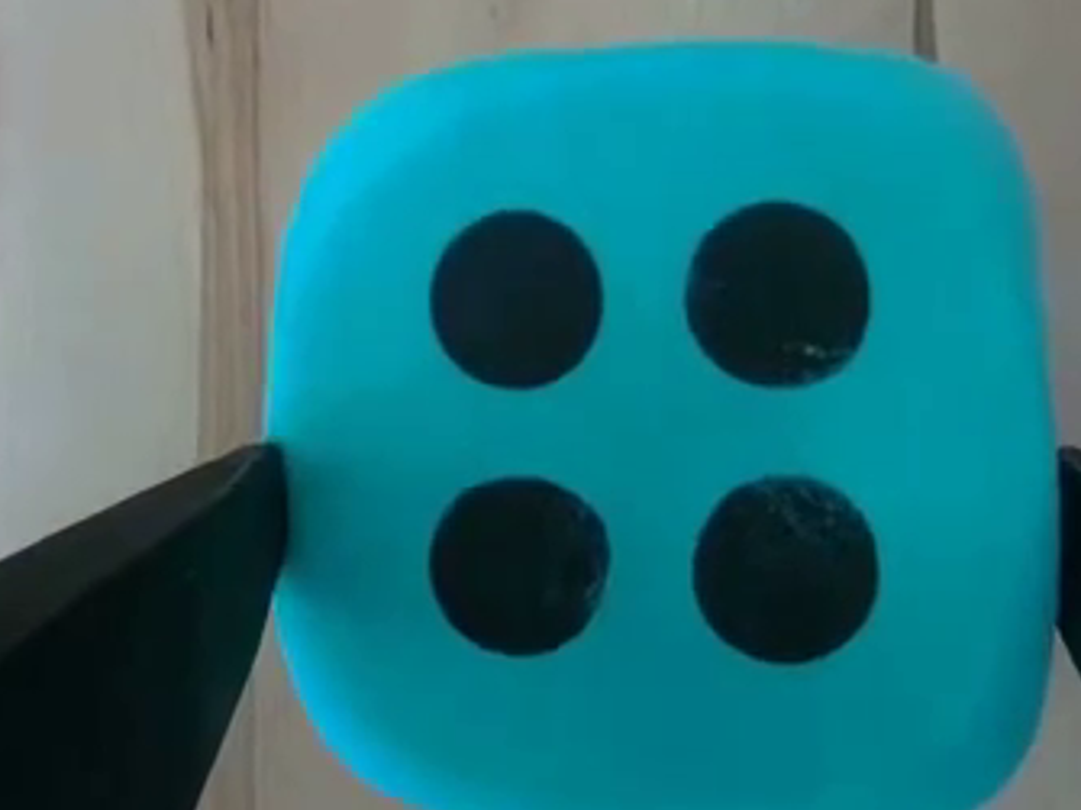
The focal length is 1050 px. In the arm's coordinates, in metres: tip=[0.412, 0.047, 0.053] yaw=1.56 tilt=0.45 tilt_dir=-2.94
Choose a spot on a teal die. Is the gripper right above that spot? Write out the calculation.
Teal die: pixel (663, 421)
Going straight down, the gripper lands at: (663, 485)
Gap right in the picture: about 0.000 m
Gap up in the picture: about 0.007 m
Picture right, in the arm's axes = (cos(yaw), sin(yaw)) = (cos(1.56), sin(1.56)) = (0.011, 1.000)
Picture up, in the arm's axes = (-sin(yaw), cos(yaw)) = (-1.000, 0.011)
Move = gap right * picture right + gap up * picture up = 0.000 * (0.011, 1.000) + 0.007 * (-1.000, 0.011) = (-0.007, 0.000) m
Goal = tip + move = (0.412, 0.047) + (-0.007, 0.000) = (0.405, 0.047) m
Length of the move = sqrt((-0.007)^2 + 0.000^2) = 0.007 m
Lined up (within 0.02 m)? 0.007 < 0.02, so yes
